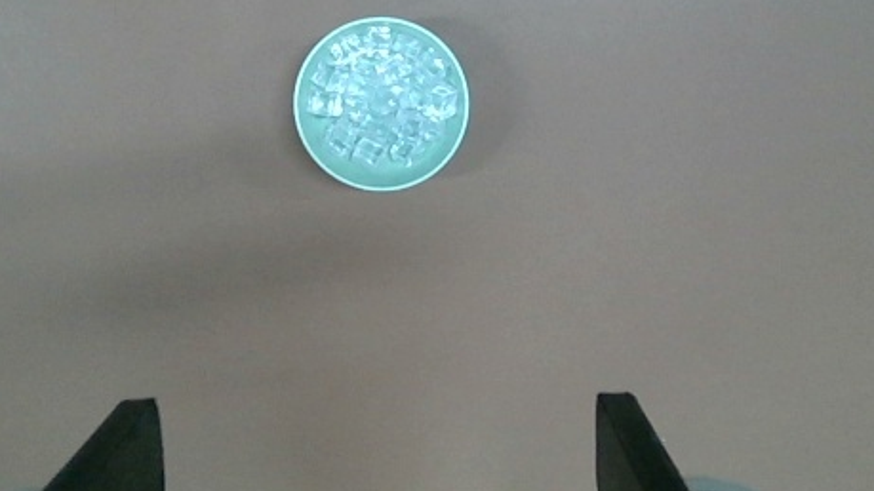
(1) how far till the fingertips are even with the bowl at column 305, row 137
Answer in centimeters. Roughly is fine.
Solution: roughly 42 cm
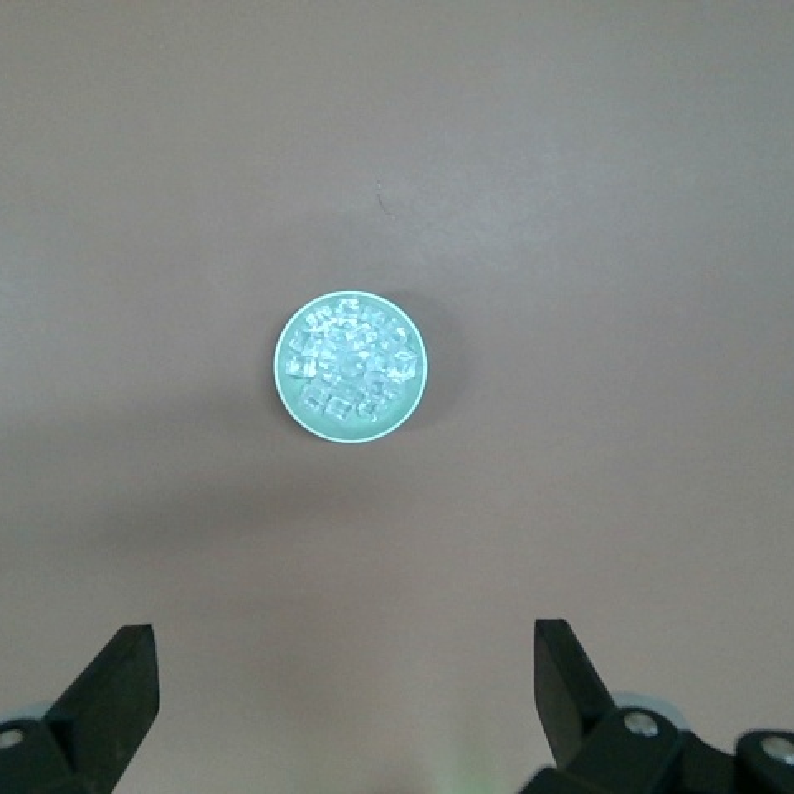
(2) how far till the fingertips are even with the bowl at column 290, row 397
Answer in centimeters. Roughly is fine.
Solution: roughly 42 cm
